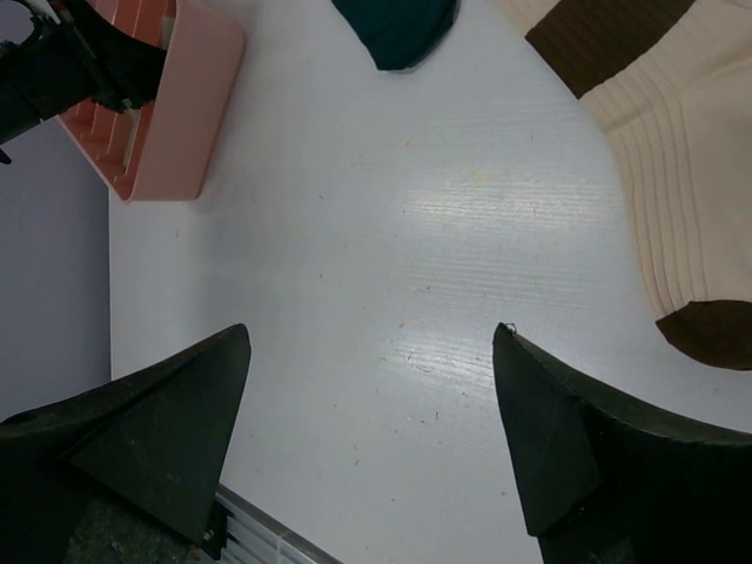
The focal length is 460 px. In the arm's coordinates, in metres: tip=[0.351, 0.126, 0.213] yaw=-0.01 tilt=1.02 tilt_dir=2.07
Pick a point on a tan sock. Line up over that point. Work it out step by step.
Tan sock: pixel (659, 69)
Spot straight below the gripper: (572, 299)
Gap right in the image ≈ 0.051 m
Gap up in the image ≈ 0.134 m
Image right, in the arm's axes = (cos(yaw), sin(yaw)) = (cos(-0.01), sin(-0.01)) = (1.000, -0.010)
Image up, in the arm's axes = (-sin(yaw), cos(yaw)) = (0.010, 1.000)
Move = gap right × image right + gap up × image up = 0.051 × (1.000, -0.010) + 0.134 × (0.010, 1.000) = (0.052, 0.133) m
Goal = tip + move = (0.351, 0.126) + (0.052, 0.133) = (0.403, 0.259) m
Distance to move = √(0.052² + 0.133²) = 0.143 m
Lined up before the move (within 0.02 m)? 0.143 ≥ 0.02, so no
